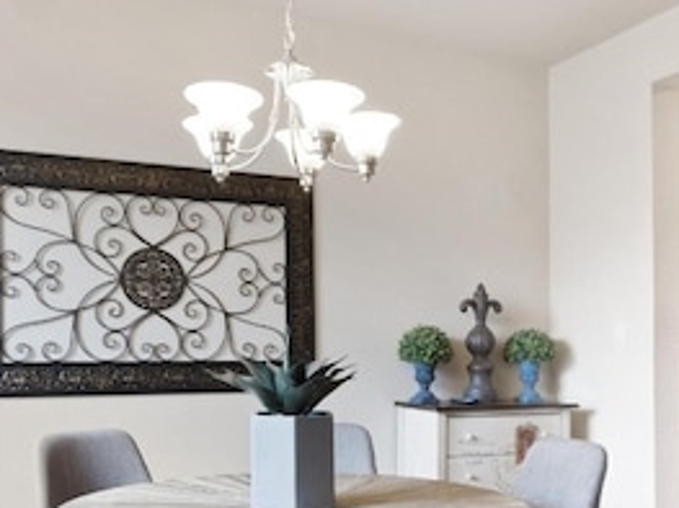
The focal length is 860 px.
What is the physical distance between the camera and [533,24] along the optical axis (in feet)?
14.0

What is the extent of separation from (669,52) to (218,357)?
2490 mm

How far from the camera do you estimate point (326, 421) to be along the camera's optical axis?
2.03 meters

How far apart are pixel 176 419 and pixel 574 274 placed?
2.21 m

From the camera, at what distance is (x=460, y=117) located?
15.0 ft

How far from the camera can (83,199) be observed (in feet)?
12.1

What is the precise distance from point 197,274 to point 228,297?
172mm

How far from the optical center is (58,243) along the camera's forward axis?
3.60m

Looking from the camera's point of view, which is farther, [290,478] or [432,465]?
[432,465]

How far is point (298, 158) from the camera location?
2.37 m

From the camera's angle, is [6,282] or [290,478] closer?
[290,478]

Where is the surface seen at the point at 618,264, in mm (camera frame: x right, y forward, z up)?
(1391, 4231, -59)

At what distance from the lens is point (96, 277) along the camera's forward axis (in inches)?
144

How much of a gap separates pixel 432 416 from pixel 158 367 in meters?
1.26

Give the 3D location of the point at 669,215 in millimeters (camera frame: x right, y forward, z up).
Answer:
(1575, 4065, 175)

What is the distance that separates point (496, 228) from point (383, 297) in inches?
31.2

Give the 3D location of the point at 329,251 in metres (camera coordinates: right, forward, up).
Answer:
(-0.04, 4.13, 0.00)

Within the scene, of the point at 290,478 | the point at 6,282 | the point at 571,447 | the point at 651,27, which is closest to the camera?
the point at 290,478

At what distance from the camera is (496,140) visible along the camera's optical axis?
4.65 m

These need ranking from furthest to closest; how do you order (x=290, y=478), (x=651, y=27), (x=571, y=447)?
1. (x=651, y=27)
2. (x=571, y=447)
3. (x=290, y=478)

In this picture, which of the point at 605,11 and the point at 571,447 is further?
the point at 605,11

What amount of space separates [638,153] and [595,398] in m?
1.23

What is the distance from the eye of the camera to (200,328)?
381 cm
